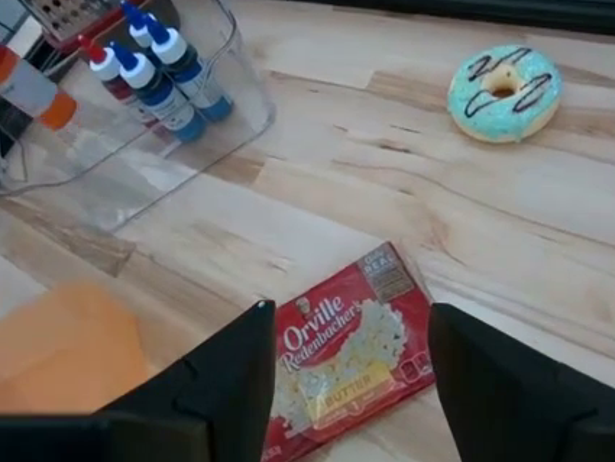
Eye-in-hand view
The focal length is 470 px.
Measure how far the packet at <346, 358> and pixel <595, 60> are from each other. I need it in mm. about 309 millimeters
What's the spatial distance between pixel <157, 184> and pixel <112, 129>? I need it in mm. about 122 millimeters
Depth reading at pixel <157, 184>? I need it in mm. about 493 millimeters
Say the depth of pixel <116, 83>. I need it in mm. about 452 millimeters
